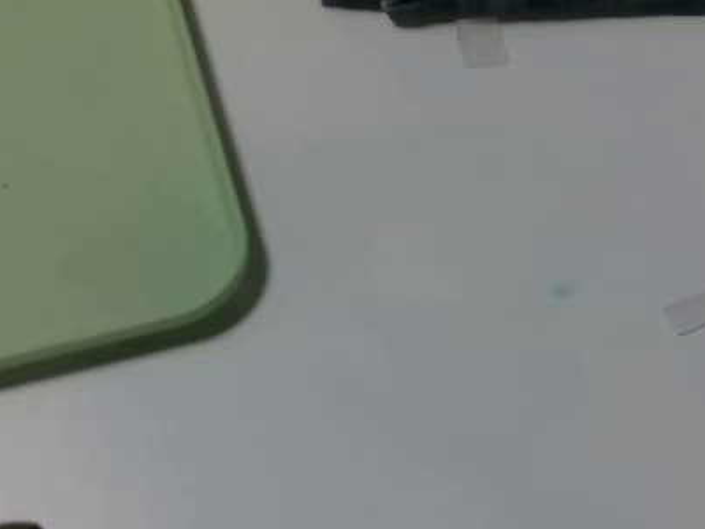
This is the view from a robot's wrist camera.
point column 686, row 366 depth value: 39.0 centimetres
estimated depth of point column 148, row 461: 37.3 centimetres
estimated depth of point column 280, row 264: 41.7 centimetres
